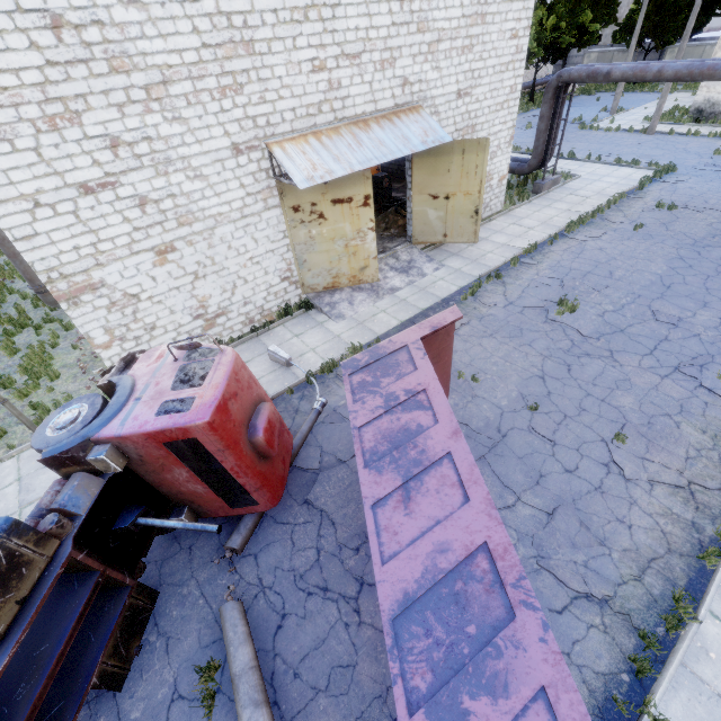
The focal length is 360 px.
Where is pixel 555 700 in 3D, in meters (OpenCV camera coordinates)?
(1.55, 2.69, 2.86)

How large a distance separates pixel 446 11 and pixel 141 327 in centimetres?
1379

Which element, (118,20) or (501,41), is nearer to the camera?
(118,20)

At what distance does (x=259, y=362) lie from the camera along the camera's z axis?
37.2 ft

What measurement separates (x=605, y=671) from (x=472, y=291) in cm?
1027

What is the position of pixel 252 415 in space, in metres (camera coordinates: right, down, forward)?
(-1.97, 1.00, 6.61)

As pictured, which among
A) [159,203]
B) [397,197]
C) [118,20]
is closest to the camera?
[118,20]

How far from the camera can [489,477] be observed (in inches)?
301

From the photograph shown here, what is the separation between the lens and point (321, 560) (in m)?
6.78

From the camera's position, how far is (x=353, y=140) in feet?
36.0

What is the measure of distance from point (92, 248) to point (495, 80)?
50.8ft

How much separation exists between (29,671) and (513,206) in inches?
857

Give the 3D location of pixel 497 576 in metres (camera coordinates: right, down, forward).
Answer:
(1.35, 2.14, 3.57)

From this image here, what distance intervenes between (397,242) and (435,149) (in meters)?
3.93

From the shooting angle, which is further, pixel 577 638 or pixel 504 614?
pixel 577 638

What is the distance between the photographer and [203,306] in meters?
11.2

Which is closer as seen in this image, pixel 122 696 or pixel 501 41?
pixel 122 696

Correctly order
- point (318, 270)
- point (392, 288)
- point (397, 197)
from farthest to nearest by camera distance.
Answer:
point (397, 197) > point (392, 288) > point (318, 270)

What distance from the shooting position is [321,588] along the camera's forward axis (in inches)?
253

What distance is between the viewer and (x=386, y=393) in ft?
18.1

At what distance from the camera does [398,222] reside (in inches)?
665

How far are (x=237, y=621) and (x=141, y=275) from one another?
857 cm

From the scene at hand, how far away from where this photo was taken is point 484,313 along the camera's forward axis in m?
12.1
